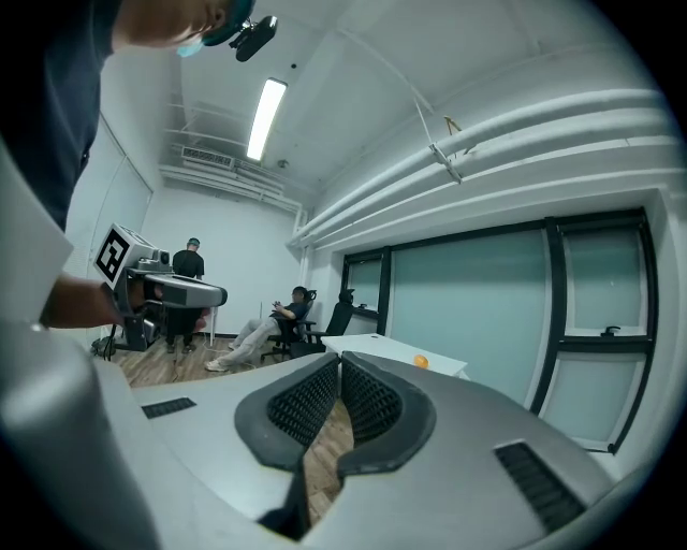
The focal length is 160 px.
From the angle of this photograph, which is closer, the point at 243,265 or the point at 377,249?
the point at 377,249

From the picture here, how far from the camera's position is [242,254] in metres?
2.802

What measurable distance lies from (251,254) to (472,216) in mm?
3375

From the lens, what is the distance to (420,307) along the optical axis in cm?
165.9

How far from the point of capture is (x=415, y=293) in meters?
1.738

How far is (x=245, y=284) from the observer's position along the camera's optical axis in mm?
2813

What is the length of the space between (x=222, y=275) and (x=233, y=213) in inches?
48.30

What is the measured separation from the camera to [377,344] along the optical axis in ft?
4.086

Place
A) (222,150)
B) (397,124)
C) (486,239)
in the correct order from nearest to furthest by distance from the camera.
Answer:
1. (486,239)
2. (397,124)
3. (222,150)

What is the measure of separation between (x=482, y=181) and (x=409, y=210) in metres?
0.722

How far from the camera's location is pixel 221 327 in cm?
250.1

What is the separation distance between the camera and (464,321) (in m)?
1.256

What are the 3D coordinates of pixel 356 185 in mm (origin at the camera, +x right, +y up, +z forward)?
(200, 1296, 2256)

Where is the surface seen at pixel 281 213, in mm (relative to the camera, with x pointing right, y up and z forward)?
(-1339, 1268, 3276)

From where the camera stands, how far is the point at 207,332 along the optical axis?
7.686ft

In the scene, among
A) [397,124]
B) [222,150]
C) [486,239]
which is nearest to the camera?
[486,239]

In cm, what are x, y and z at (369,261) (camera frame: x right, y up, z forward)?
(39.7, 15.4, 242.7)

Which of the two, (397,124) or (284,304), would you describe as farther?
(284,304)

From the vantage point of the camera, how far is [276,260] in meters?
3.182

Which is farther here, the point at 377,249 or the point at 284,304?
the point at 284,304

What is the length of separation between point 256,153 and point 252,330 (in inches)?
103.44

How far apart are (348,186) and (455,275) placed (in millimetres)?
2038

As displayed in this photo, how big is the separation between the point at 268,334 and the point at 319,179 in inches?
116.16
